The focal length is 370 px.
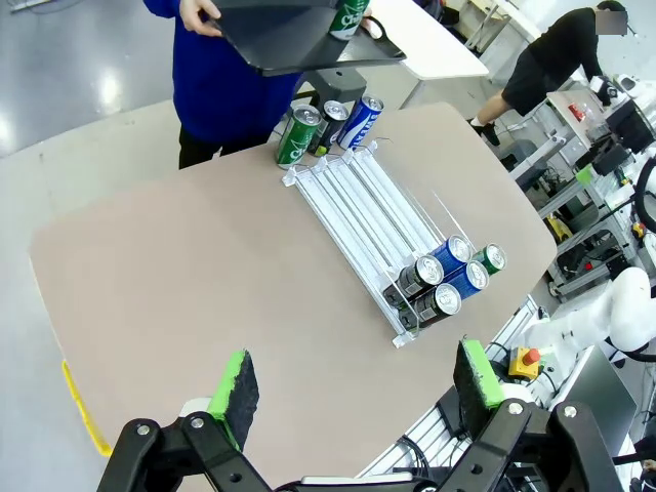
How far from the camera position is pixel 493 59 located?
3203mm

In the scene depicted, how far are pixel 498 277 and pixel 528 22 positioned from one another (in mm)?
3236

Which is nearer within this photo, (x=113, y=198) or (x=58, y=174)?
(x=113, y=198)

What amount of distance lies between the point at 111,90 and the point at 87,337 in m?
1.768

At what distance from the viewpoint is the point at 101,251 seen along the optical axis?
1.660 feet

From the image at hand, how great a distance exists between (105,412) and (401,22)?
1.556 metres

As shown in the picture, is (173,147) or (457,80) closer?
(173,147)

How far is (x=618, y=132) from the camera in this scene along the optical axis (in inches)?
17.36

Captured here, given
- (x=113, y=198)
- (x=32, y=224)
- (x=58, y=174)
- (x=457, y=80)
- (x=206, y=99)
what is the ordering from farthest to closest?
(x=457, y=80) > (x=58, y=174) > (x=32, y=224) > (x=206, y=99) > (x=113, y=198)

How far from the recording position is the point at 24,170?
128.5 cm

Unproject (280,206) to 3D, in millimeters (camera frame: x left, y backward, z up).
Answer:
(85, -665, 80)

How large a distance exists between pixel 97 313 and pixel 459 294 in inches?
22.85

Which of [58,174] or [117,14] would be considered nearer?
[58,174]

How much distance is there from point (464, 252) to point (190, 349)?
46.1 centimetres

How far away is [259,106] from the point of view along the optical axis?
0.800 metres

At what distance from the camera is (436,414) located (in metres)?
0.764

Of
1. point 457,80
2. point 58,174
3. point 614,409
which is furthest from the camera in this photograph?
point 457,80

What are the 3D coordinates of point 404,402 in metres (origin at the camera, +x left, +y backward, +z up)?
(-0.132, -0.595, -0.260)

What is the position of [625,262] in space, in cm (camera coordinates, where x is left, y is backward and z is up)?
(-191.5, -184.2, -7.7)

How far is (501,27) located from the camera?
2968 mm

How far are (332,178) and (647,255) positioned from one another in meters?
2.288

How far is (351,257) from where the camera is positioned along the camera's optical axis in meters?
0.669

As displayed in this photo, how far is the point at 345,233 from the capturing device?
689 mm
